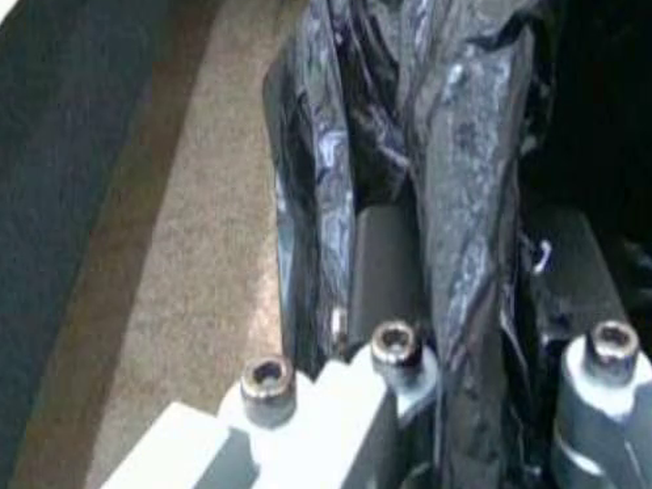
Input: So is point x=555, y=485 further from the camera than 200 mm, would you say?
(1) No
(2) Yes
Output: 1
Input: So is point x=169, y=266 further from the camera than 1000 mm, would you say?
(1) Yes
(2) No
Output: 2
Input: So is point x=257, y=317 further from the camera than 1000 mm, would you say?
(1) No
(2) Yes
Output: 1
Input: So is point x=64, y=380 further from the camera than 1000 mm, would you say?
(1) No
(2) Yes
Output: 1
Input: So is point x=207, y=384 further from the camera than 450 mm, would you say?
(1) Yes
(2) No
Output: 1
